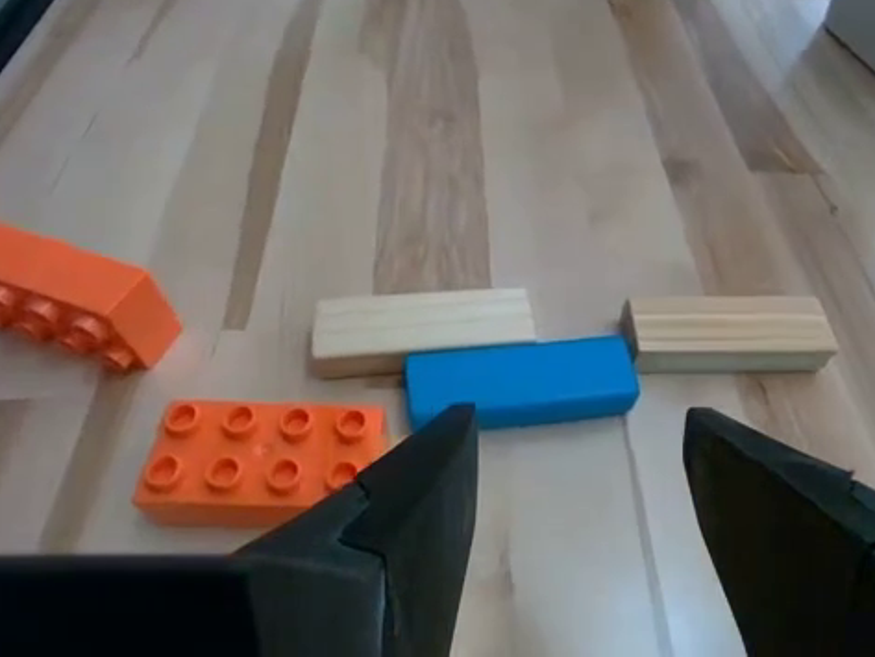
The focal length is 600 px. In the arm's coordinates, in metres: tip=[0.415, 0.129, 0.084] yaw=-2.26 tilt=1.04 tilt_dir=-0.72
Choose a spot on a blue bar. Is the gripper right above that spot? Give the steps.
Blue bar: pixel (520, 382)
Where the gripper would land: (549, 573)
Error right in the picture ~ -0.010 m
Error up in the picture ~ 0.055 m
Picture right, in the arm's axes = (cos(yaw), sin(yaw)) = (cos(-2.26), sin(-2.26)) = (-0.636, -0.772)
Picture up, in the arm's axes = (-sin(yaw), cos(yaw)) = (0.772, -0.636)
Move = error right * picture right + error up * picture up = -0.010 * (-0.636, -0.772) + 0.055 * (0.772, -0.636) = (0.049, -0.027) m
Goal = tip + move = (0.415, 0.129) + (0.049, -0.027) = (0.464, 0.102) m
Distance to move = sqrt(0.049**2 + (-0.027)**2) = 0.056 m
Lined up (within 0.02 m)? 0.056 >= 0.02, so no
